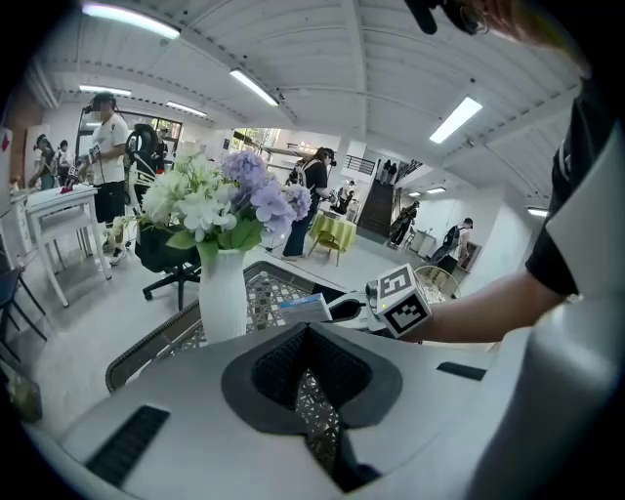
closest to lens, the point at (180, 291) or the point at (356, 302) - the point at (356, 302)
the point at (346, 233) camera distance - 79.6 inches
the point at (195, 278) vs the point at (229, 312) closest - the point at (229, 312)
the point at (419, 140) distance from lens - 91.0 inches
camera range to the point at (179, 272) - 38.1 inches
